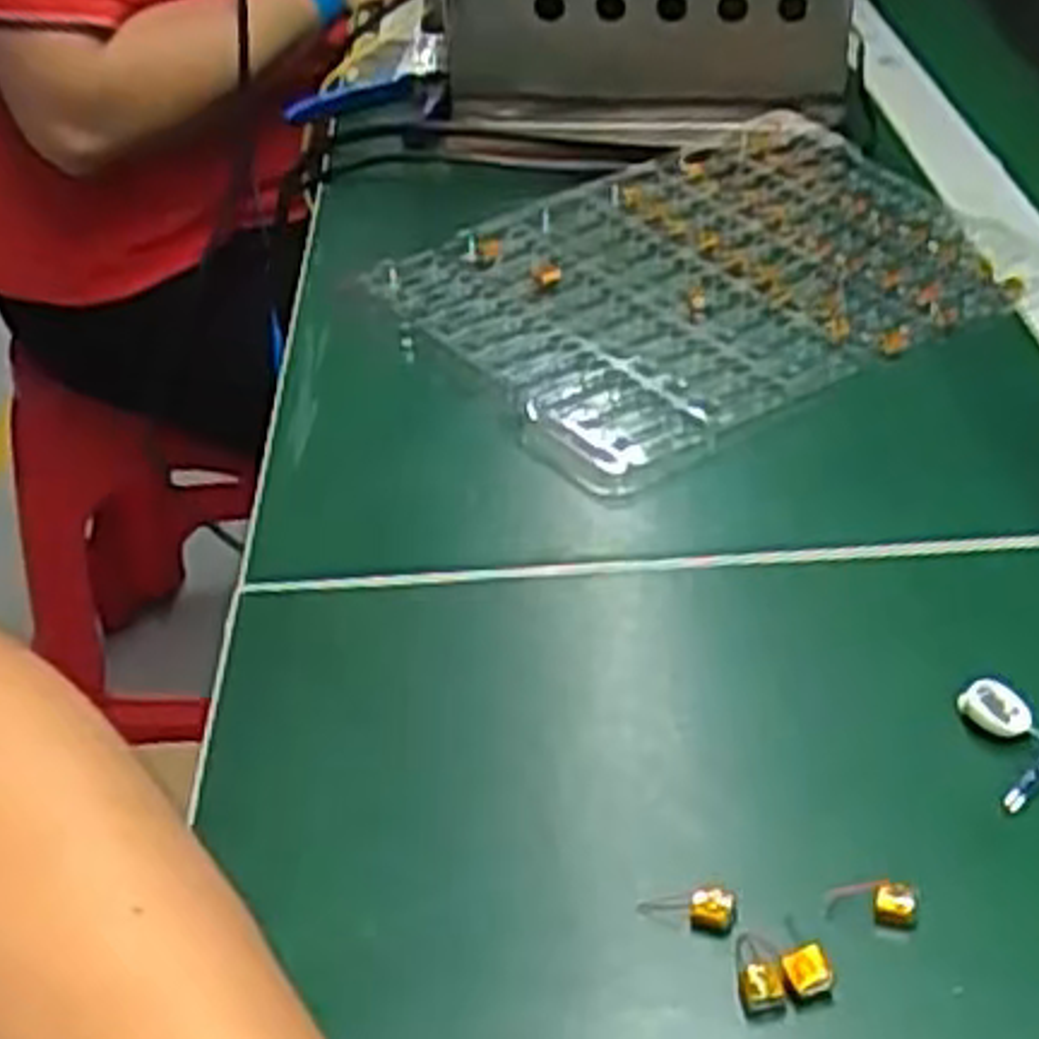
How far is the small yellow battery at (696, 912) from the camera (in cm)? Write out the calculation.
Edges: (638, 903), (735, 925)
True size ≈ 2.3 cm
Apparent size = √((735 − 638)² + (925 − 903)²) = 99 px
Focal length ≈ 1460 px
Depth = focal length × true size ÷ apparent size = 1460 × 2.3 ÷ 99 = 33.9 cm
